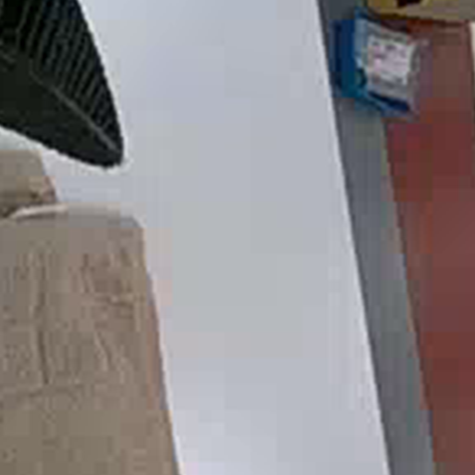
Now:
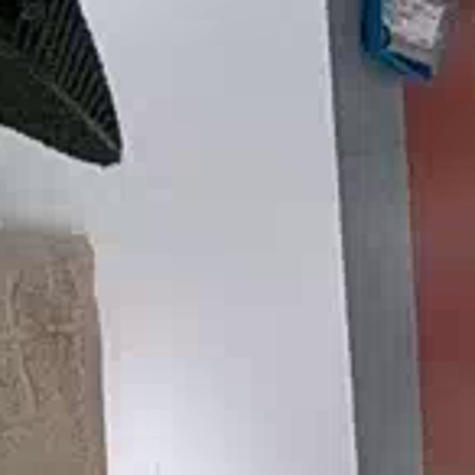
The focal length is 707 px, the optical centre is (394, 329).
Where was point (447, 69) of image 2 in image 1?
[422, 103]
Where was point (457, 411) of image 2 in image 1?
[464, 432]
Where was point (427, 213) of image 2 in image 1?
[417, 241]
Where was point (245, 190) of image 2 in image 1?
[276, 232]
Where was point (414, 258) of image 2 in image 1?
[409, 286]
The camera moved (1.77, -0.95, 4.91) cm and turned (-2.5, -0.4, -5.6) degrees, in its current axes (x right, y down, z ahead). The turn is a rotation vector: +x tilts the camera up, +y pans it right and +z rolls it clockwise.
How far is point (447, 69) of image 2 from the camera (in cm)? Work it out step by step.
Match in image 1: (422, 103)
Lens distortion: small
With the camera's turn undone = (422, 103) rotated by (2.5, 0.4, 5.6) degrees = (451, 73)
Disparity in x = 451 - 447 = 4 px, too small to triangulate
Depth by eye ≈ 233.9 cm
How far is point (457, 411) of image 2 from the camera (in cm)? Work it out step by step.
Match in image 1: (464, 432)
Lens distortion: small
With the camera's turn undone = (464, 432) rotated by (2.5, 0.4, 5.6) degrees = (460, 407)
Disparity in y = 407 - 411 = -4 px, too small to triangulate
Depth by eye ≈ 271.5 cm
